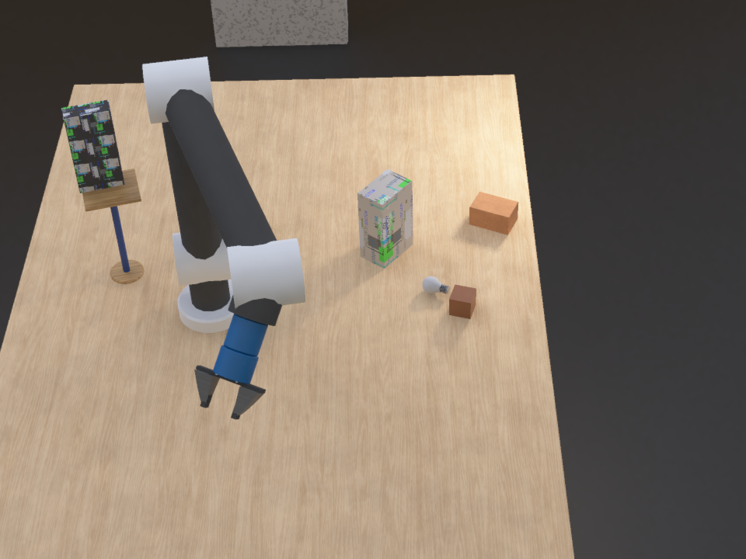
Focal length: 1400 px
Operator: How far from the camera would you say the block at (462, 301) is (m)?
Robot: About 2.68 meters
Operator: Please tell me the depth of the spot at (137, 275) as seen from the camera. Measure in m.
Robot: About 2.82 meters
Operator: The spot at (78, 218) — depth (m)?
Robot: About 2.97 meters
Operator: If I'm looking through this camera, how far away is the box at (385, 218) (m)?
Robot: About 2.74 meters
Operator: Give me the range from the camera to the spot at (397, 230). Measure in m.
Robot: About 2.79 meters
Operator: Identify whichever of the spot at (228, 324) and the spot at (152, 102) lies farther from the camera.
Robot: The spot at (228, 324)
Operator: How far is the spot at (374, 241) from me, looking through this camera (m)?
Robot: About 2.79 meters
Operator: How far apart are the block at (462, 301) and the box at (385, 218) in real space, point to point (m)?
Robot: About 0.23 meters
